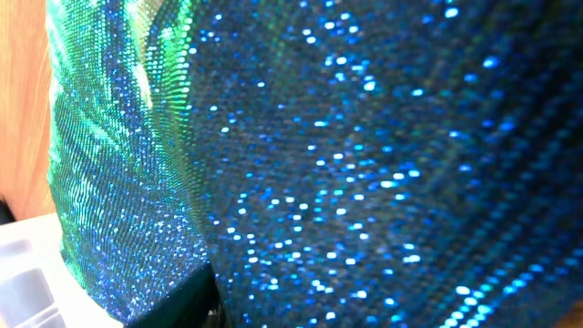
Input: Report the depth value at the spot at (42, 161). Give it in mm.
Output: In this image, the depth of the spot at (42, 161) is roughly 319 millimetres.
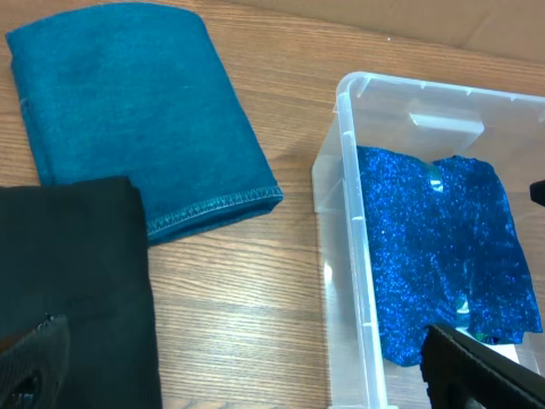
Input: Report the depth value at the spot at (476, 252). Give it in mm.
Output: In this image, the depth of the spot at (476, 252) is roughly 405 millimetres.
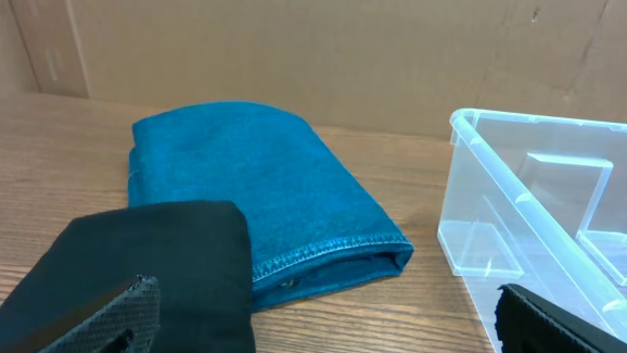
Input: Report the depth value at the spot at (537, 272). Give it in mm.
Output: In this image, the depth of the spot at (537, 272) is roughly 210 millimetres.
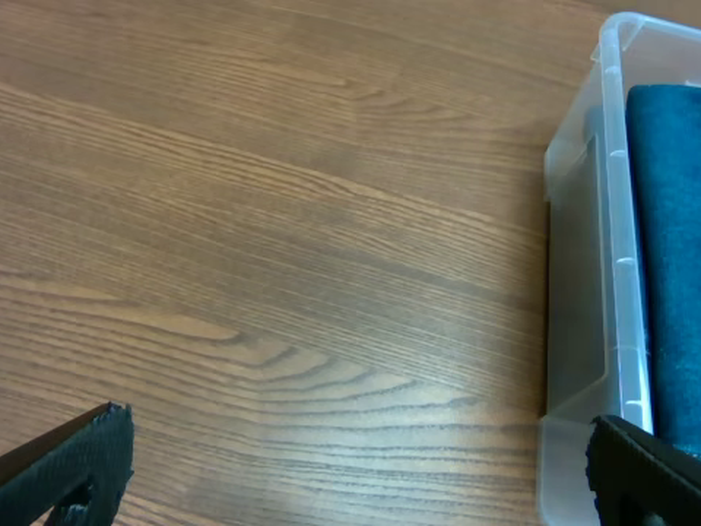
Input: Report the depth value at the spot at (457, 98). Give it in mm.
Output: In this image, the depth of the spot at (457, 98) is roughly 493 millimetres.
